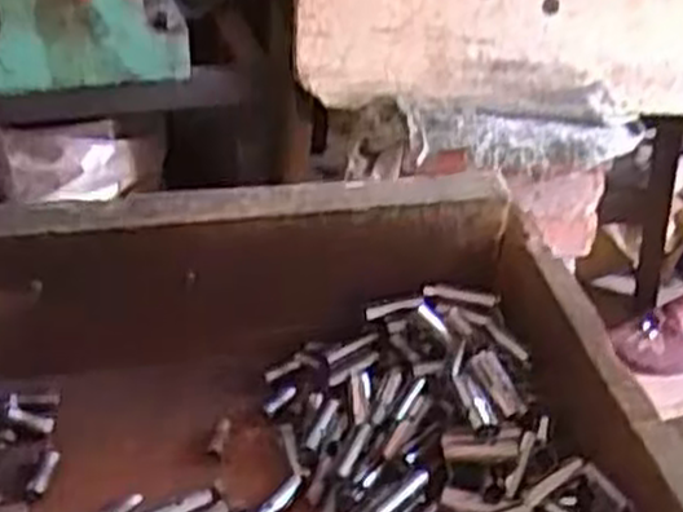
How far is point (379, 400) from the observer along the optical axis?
0.55 m

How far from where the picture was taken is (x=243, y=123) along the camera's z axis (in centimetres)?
105.0

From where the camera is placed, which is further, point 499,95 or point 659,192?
point 659,192

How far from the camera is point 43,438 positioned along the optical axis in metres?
0.55

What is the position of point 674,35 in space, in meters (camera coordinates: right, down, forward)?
(0.343, -0.227, 1.023)

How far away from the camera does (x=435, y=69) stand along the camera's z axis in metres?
1.02

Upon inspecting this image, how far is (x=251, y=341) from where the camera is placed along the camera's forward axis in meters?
0.60

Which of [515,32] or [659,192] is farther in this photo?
[659,192]

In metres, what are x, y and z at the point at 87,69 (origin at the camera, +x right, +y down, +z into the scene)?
(-0.240, -0.177, 0.981)

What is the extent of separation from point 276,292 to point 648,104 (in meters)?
0.64

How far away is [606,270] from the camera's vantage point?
4.463 ft

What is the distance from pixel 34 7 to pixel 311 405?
21.13 inches

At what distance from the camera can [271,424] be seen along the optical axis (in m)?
0.56

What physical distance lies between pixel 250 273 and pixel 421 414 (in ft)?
0.41

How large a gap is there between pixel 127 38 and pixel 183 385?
49.4cm

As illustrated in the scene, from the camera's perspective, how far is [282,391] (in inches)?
22.67

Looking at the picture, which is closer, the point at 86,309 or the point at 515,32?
the point at 86,309

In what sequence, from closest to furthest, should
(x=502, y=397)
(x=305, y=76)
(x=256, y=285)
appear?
(x=502, y=397), (x=256, y=285), (x=305, y=76)

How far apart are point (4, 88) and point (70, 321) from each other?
0.48 metres

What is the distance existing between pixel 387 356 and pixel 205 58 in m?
0.60

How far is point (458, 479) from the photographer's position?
19.63 inches

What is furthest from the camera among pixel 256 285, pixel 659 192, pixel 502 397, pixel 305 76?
pixel 659 192

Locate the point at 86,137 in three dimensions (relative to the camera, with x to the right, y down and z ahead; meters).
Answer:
(-0.268, -0.125, 1.092)
